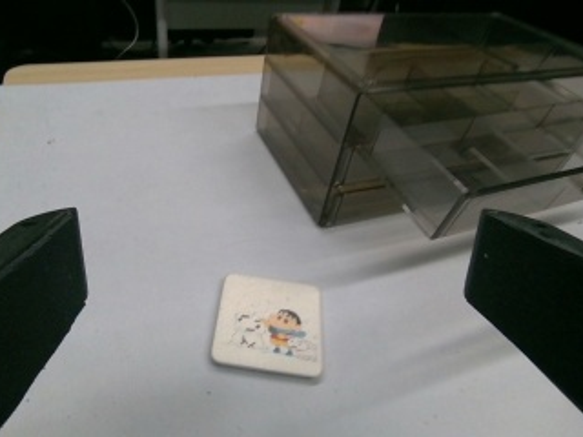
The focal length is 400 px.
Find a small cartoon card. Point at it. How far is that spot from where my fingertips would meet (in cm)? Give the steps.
Where the fingertips would meet: at (285, 225), depth ≈ 11.2 cm
Small cartoon card: at (266, 339), depth ≈ 21.3 cm
Ahead = object depth − fingertip depth = 21.3 − 11.2 = 10.1 cm
Right of the fingertips ≈ -0.1 cm
Down from the fingertips ≈ 6.3 cm
Straight-line distance = √(ahead² + right² + down²) = √(10.1² + (-0.1)² + 6.3²) = 11.9 cm
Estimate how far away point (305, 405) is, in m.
0.194
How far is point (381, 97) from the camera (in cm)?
22.1
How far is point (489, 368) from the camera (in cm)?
21.8
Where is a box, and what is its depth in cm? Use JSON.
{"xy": [436, 115], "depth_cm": 23.9}
